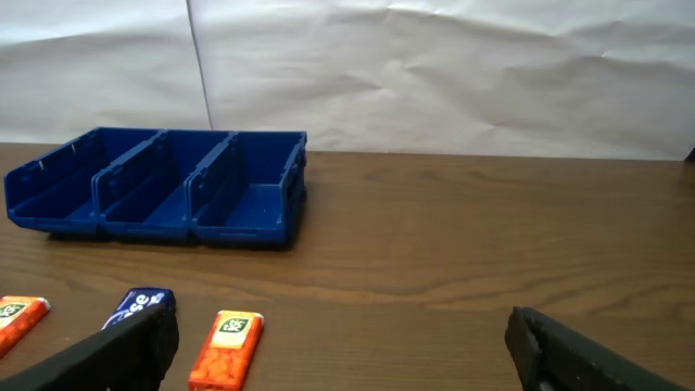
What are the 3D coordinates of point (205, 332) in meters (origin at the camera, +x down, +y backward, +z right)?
(0.111, -0.293, -0.116)

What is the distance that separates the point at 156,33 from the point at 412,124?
1.335 feet

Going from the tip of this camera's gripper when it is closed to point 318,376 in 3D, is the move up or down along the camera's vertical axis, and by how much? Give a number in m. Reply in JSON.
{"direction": "down", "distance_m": 0.100}

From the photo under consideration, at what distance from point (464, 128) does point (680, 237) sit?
0.978 ft

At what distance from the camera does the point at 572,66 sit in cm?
52.1

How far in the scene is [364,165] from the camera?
57.3cm

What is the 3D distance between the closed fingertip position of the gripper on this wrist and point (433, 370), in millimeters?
203

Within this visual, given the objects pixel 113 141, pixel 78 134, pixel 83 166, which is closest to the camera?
pixel 83 166

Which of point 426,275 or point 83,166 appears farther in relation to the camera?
point 83,166

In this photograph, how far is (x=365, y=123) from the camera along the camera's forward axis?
564 mm

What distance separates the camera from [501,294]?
33.2cm

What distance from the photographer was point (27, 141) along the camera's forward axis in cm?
64.6

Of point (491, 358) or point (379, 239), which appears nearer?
point (491, 358)

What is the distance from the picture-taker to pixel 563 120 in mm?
564

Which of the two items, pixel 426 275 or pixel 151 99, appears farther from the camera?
pixel 151 99

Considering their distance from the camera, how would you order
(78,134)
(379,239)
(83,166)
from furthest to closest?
(78,134), (83,166), (379,239)

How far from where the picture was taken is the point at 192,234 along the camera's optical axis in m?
0.370

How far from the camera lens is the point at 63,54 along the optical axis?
1.820 feet

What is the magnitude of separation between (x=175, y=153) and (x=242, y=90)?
0.486ft

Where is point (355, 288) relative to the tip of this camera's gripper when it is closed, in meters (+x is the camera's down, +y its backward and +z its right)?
(0.054, -0.239, 0.009)

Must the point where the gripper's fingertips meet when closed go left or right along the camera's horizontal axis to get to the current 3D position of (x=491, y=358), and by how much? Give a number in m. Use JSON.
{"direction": "right", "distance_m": 0.112}

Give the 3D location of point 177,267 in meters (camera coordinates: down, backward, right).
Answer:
(0.070, -0.361, -0.171)

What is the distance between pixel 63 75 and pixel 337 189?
1.602 feet

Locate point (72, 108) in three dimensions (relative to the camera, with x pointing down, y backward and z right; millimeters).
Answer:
(-155, -601, -466)

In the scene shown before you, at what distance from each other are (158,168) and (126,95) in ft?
0.725

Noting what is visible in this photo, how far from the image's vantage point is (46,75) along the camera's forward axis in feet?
1.889

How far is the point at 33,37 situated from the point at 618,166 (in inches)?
37.38
